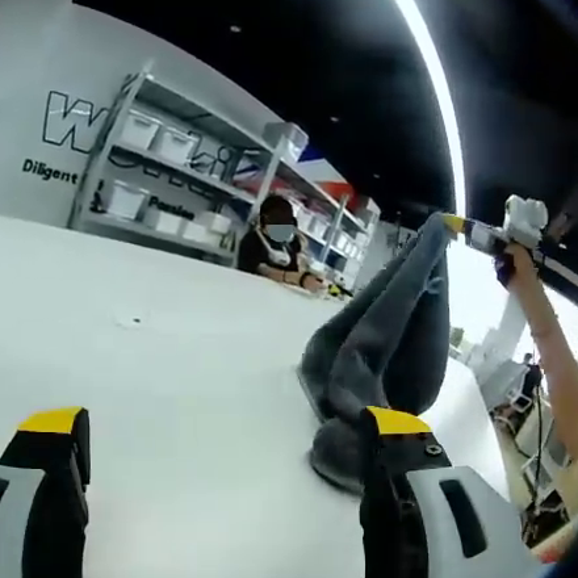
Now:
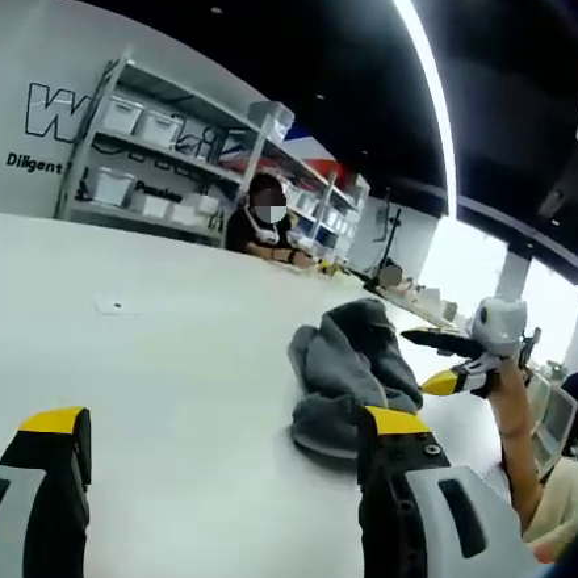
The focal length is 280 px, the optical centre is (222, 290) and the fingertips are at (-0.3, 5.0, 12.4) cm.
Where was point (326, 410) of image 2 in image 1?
[343, 437]
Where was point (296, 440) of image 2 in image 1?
[312, 465]
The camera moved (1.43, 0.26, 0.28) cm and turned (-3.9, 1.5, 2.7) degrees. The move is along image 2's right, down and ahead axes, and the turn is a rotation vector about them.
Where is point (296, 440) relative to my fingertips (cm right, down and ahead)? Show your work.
In image 1: (312, 465)
Lens distortion: too large to triangulate
Depth by eye: about 20.8 cm
Right of the camera: about 6.3 cm
Down from the camera: about 12.8 cm
Offset = (right, down, depth) - fingertips = (6.3, 12.8, 20.8) - (-0.3, 5.0, 12.4) = (6.6, 7.8, 8.4) cm
Would the fingertips close on that exact spot? no
